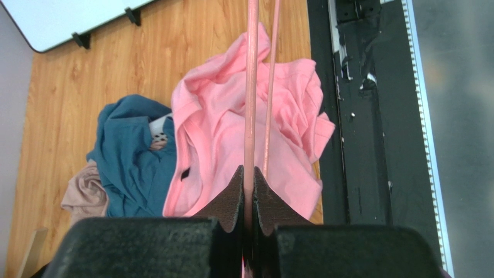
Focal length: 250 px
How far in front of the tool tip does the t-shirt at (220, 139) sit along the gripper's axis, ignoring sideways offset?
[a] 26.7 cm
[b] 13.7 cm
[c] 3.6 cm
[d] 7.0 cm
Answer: b
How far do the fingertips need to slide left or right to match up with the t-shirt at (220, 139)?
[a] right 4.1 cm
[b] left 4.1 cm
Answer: b
